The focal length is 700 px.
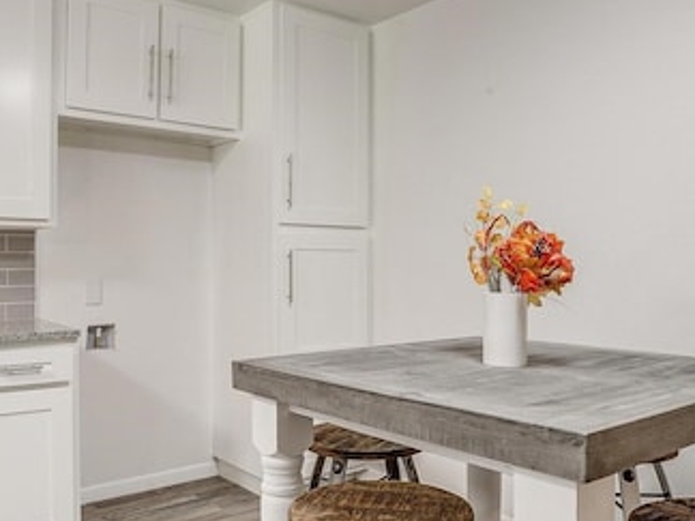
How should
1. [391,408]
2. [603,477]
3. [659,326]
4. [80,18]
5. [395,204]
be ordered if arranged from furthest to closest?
[395,204], [80,18], [659,326], [391,408], [603,477]

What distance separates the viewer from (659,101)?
2471 mm

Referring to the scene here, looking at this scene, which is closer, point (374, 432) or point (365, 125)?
point (374, 432)

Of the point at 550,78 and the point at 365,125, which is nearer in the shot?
the point at 550,78

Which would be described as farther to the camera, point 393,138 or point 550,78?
point 393,138

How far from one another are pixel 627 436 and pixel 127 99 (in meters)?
2.55

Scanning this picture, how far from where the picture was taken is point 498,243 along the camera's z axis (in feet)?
5.80

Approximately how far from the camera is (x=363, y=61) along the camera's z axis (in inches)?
140

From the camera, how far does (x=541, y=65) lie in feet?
9.34

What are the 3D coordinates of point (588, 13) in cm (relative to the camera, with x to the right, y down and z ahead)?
(91, -93, 269)

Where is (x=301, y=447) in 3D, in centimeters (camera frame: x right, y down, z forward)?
(-12, 48, 177)

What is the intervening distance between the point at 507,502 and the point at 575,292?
961 millimetres

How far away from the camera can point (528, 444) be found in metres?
1.14

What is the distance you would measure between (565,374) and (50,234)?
7.94ft

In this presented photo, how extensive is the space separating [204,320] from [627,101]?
2249 millimetres

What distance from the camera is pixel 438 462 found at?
3255mm

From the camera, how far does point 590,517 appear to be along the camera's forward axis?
3.69 ft

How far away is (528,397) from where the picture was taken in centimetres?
137

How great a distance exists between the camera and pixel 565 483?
112 centimetres

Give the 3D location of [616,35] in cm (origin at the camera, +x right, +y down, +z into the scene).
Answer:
(98, -82, 260)

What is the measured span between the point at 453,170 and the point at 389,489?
1.84m

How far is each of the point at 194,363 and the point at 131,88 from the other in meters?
1.42

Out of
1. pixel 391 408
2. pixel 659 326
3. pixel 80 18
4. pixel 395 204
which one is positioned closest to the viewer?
pixel 391 408
